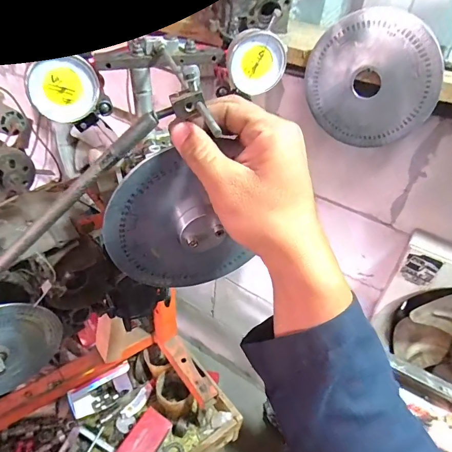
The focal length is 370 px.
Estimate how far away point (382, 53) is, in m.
0.46
